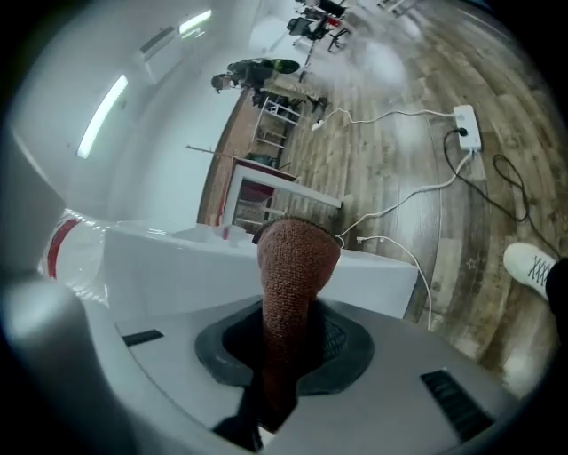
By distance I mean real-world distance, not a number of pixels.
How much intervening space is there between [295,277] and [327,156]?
1.375m

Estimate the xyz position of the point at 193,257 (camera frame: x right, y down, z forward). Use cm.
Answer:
(-11.4, 3.5, 14.1)

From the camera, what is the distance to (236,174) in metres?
0.641

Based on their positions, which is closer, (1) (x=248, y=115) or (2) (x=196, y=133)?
(2) (x=196, y=133)

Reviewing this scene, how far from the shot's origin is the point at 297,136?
213.3 cm

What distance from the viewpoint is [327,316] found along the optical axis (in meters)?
0.069

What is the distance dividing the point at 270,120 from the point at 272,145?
66.8 cm

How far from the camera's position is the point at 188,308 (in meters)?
0.141

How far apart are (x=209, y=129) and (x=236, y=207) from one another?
2761 millimetres

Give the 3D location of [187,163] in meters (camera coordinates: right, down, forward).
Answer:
(-1.905, -1.252, 2.044)

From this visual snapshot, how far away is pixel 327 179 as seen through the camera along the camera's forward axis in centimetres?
112.8

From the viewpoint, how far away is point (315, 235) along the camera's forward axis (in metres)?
0.087

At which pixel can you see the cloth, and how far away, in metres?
(292, 266), 0.079 metres

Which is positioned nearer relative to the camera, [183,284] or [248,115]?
[183,284]

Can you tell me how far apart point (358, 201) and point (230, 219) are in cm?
76.0

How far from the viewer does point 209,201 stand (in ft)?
7.860

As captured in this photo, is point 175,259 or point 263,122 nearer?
point 175,259

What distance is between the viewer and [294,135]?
7.693 feet
